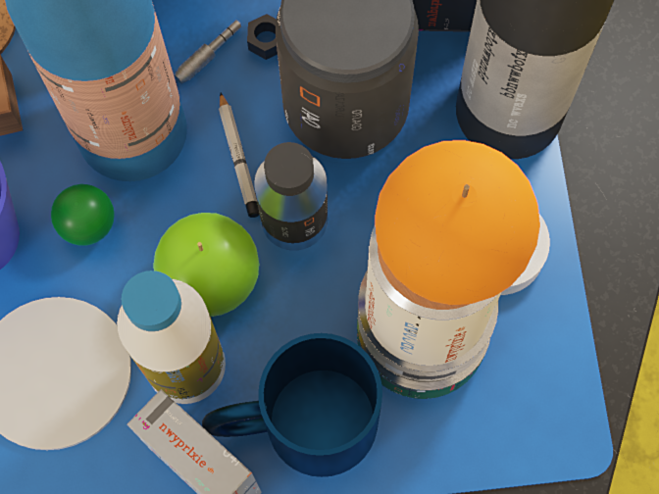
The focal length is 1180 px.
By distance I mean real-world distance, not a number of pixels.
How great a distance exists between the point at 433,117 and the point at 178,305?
0.914 feet

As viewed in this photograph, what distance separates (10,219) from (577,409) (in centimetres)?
38.1

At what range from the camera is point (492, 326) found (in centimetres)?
70.8

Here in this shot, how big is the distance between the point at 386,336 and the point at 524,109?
179 mm

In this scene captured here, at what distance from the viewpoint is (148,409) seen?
673 millimetres

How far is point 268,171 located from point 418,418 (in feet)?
0.615

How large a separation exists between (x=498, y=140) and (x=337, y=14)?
5.98 inches

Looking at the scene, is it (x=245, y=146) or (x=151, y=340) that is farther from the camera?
(x=245, y=146)

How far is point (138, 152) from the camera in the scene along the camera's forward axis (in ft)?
2.531

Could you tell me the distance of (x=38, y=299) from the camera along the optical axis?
0.786 m

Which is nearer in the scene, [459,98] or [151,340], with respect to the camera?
[151,340]

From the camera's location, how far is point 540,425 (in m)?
0.756

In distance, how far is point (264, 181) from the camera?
0.728 metres

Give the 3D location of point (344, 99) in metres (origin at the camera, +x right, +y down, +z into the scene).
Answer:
(0.009, -0.090, 0.723)

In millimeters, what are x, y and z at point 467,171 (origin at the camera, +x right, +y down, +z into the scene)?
(63, -35, 541)

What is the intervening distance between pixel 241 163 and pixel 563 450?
286 mm

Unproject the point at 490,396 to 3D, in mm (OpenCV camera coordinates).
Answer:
(104, 97, 762)

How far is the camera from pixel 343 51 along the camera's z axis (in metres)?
0.702

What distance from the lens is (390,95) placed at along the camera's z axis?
73.9cm

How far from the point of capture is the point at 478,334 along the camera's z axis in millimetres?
667
